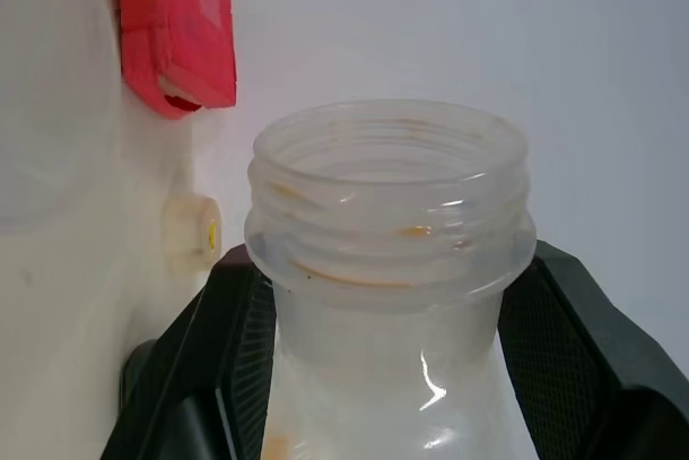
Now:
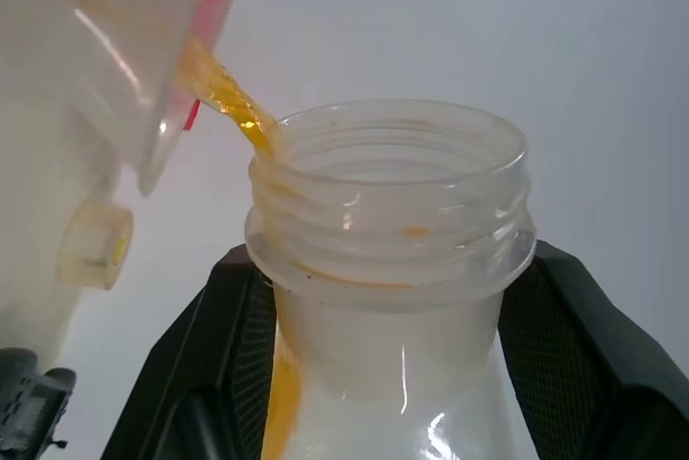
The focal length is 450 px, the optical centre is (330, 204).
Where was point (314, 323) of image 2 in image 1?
moved
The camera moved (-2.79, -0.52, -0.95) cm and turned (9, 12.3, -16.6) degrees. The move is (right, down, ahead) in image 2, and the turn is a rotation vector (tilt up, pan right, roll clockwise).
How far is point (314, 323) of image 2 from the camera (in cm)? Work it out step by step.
Same point in image 1: it moved, so can't triangulate
Depth by eye ≈ 7.6 cm
